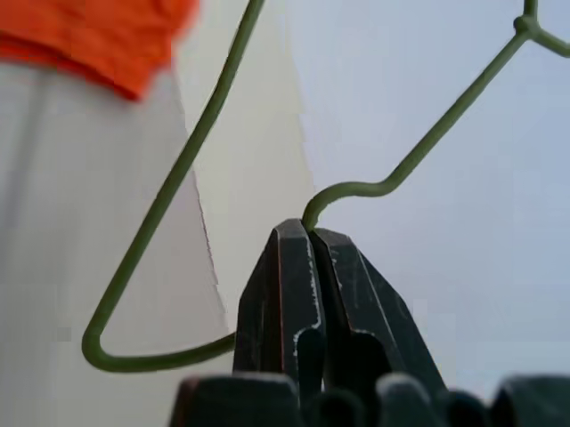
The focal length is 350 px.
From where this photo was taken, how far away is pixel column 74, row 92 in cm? Along the camera's viewing axis, pixel column 74, row 92 is 21.6 centimeters out.
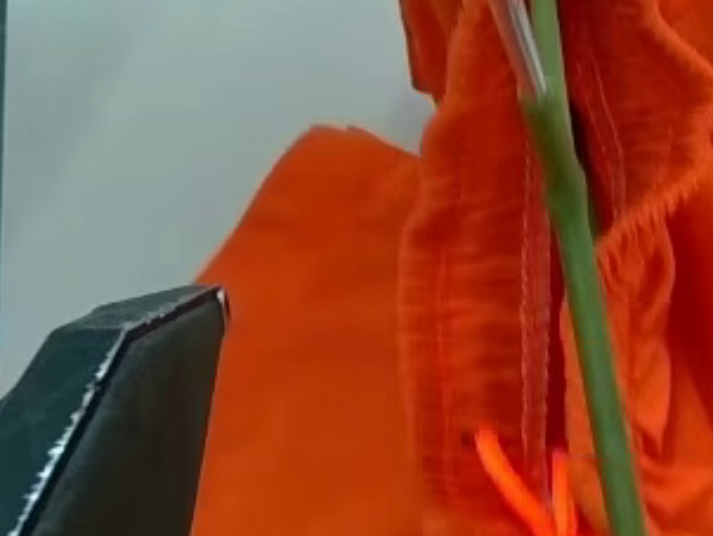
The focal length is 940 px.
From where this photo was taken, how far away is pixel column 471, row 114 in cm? Along the camera's viewing axis, pixel column 471, row 114 is 14.7 centimeters out.
